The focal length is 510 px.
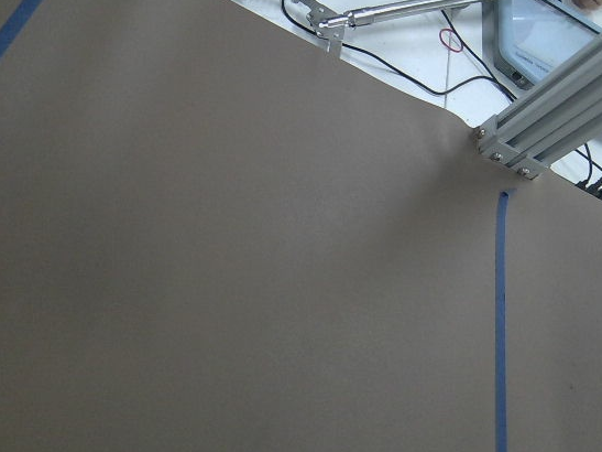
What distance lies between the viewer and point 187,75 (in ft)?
1.219

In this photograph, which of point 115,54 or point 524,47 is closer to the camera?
point 115,54

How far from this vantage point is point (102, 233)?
0.297 m

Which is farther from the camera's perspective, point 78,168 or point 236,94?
point 236,94

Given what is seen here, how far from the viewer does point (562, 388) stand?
0.400 metres

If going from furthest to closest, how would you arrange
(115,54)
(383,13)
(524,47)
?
(524,47)
(383,13)
(115,54)

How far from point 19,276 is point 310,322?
0.561 feet

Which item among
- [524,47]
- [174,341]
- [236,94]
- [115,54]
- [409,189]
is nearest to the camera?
[174,341]

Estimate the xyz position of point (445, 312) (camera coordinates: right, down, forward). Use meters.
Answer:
(0.108, 0.065, 0.382)

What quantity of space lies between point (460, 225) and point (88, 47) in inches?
12.25

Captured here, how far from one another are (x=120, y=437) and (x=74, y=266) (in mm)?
95

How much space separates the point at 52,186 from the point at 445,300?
0.280m

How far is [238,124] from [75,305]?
6.72 inches

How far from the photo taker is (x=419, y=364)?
1.157 feet

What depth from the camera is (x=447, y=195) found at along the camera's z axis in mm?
435

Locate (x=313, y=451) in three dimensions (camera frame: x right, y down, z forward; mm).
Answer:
(7, 131, 296)

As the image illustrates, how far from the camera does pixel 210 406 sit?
28.3 cm

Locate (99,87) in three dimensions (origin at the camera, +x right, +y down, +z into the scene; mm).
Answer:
(-132, -91, 337)

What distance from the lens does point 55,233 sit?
286 millimetres

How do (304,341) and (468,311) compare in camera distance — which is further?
(468,311)

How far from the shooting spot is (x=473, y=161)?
18.42 inches

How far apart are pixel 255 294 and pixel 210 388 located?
6.4cm

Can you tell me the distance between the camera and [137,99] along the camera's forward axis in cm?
34.5
